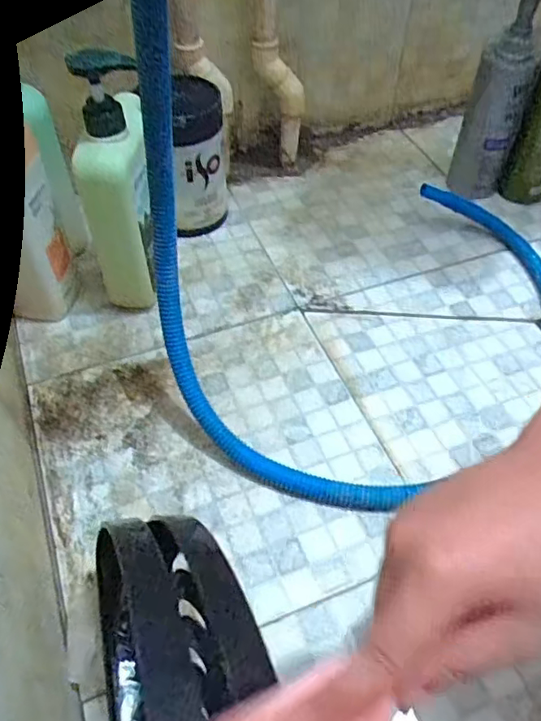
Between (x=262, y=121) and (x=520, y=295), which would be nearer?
(x=520, y=295)

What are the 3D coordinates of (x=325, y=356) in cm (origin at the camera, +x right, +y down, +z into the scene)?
(5.9, -0.5, 61.3)

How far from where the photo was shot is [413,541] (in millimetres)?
223

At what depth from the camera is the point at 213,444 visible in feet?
1.741

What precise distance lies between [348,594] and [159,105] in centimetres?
38.6

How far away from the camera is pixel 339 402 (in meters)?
0.571

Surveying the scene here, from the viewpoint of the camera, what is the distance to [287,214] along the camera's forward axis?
75.1 centimetres

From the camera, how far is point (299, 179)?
790 millimetres

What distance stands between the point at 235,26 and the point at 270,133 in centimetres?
15.1

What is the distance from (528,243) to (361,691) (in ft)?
2.081

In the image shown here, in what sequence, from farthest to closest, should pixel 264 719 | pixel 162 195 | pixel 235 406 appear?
pixel 235 406 > pixel 162 195 > pixel 264 719

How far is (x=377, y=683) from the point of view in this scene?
205 millimetres

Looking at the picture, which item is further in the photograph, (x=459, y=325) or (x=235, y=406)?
(x=459, y=325)

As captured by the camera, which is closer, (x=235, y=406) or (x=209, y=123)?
(x=235, y=406)

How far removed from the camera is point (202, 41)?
2.121ft

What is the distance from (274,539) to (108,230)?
334mm

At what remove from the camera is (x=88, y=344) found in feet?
2.004

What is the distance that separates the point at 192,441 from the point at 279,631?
18.4 cm

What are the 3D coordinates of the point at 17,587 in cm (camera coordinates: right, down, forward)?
(-15.5, 13.9, 35.1)

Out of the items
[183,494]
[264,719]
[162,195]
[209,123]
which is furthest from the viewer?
[209,123]

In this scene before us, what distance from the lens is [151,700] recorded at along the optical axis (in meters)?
0.350

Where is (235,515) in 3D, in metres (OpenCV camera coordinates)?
(-0.030, 0.134, 0.495)
